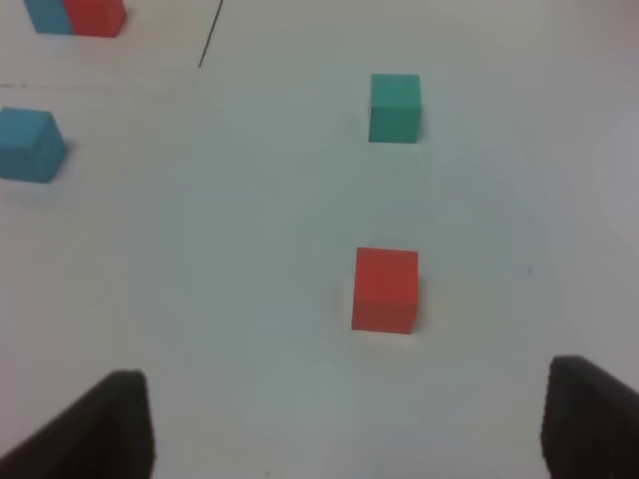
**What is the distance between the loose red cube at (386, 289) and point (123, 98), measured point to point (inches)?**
12.8 inches

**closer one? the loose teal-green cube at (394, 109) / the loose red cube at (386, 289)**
the loose red cube

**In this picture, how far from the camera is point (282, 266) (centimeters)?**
43.9 centimeters

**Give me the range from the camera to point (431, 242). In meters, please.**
0.455 meters

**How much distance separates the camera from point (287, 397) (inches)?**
14.8 inches

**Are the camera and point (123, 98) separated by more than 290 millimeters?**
yes

